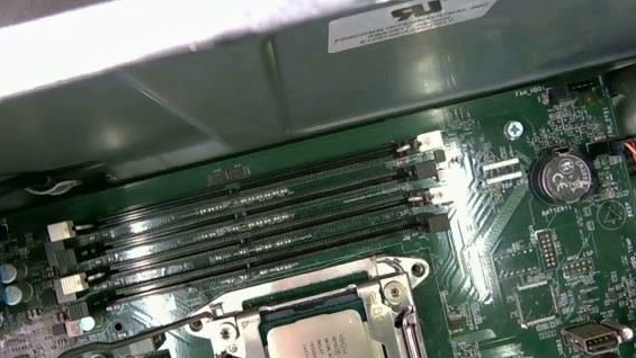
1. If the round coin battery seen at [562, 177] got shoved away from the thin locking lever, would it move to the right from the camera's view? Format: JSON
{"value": "yes"}
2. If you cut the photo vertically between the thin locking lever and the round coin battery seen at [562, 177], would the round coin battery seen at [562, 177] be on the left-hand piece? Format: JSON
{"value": "no"}
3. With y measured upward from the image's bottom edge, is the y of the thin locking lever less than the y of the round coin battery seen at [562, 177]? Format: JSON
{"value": "yes"}
